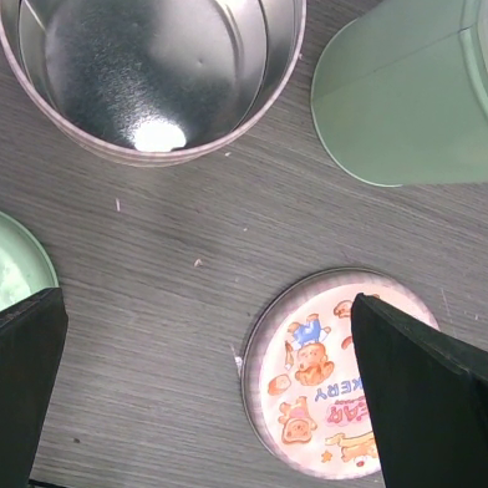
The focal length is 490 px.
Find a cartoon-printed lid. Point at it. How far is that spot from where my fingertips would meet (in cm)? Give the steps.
Where the fingertips would meet: at (207, 302), depth ≈ 14.9 cm
Cartoon-printed lid: at (301, 380), depth ≈ 29.3 cm
Ahead = object depth - fingertip depth = 29.3 - 14.9 = 14.4 cm
Right of the fingertips ≈ 5.5 cm
Down from the fingertips ≈ 6.3 cm
Distance = √(ahead² + right² + down²) = √(14.4² + 5.5² + 6.3²) = 16.7 cm
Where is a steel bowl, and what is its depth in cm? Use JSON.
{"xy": [154, 51], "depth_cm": 27.0}
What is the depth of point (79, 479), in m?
0.287
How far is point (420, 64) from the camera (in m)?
0.184
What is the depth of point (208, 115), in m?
0.279
